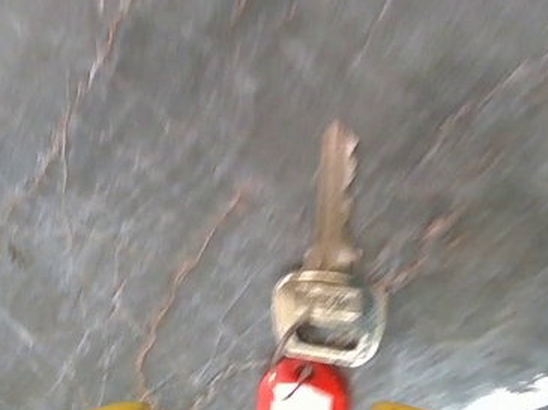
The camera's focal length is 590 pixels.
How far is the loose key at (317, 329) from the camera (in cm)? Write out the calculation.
Actual size ≈ 2.5 cm
Opposite edges: (273, 323), (380, 339)
Size in the image = √((380 - 273)² + (339 - 323)²) = 108 px
Depth = focal length · actual size / size in the image = 590 · 2.5 / 108 = 13.7 cm
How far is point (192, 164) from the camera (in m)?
0.14
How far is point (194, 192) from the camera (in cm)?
14.1
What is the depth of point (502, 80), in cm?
11.5
